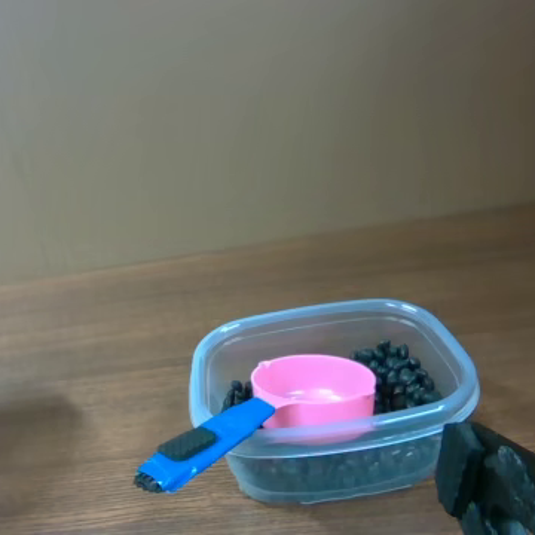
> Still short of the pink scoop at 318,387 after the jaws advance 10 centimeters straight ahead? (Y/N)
Y
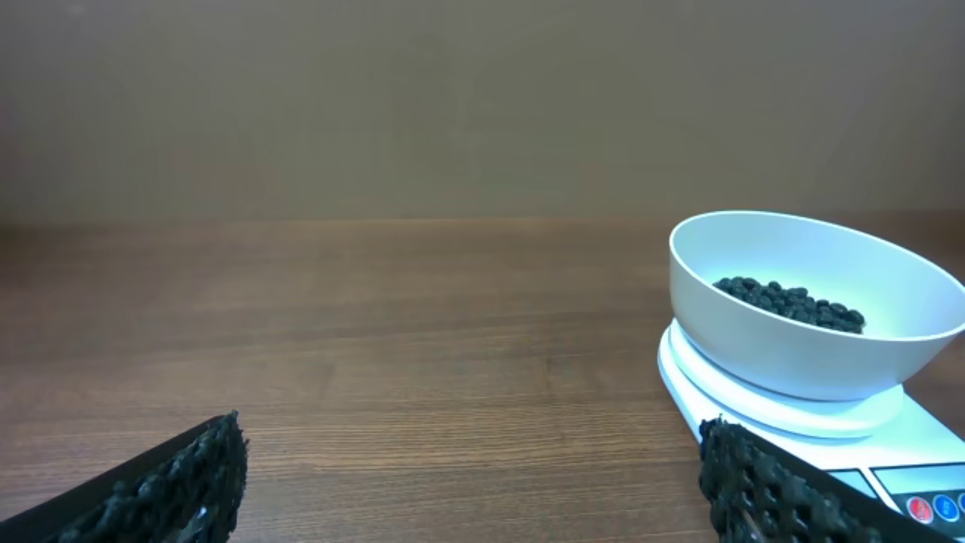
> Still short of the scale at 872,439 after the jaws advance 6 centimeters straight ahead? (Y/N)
Y
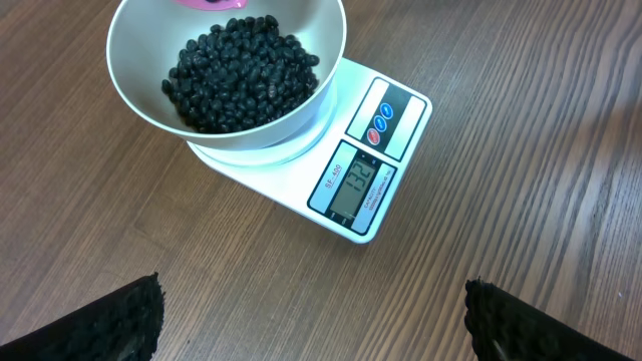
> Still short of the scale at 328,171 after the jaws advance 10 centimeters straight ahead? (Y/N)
Y
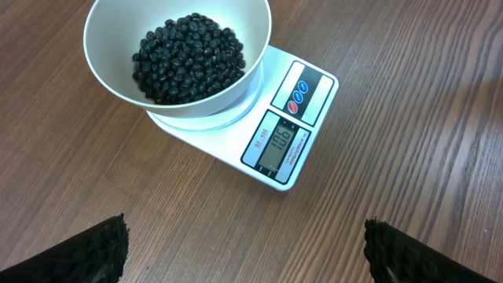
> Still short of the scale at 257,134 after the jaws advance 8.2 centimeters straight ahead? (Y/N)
Y
